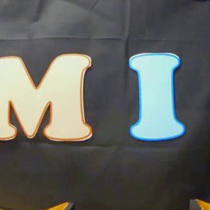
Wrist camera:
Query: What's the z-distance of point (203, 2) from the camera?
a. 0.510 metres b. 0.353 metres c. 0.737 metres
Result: c. 0.737 metres
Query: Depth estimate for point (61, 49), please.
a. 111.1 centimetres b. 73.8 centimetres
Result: b. 73.8 centimetres
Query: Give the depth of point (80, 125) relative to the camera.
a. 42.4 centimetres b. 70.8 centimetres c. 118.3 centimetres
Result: b. 70.8 centimetres
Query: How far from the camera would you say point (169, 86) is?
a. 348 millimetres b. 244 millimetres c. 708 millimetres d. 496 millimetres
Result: c. 708 millimetres
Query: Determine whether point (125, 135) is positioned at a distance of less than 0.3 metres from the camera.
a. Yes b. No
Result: b. No
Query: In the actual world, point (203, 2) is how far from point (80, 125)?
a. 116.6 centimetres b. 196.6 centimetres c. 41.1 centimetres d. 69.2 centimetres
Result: d. 69.2 centimetres
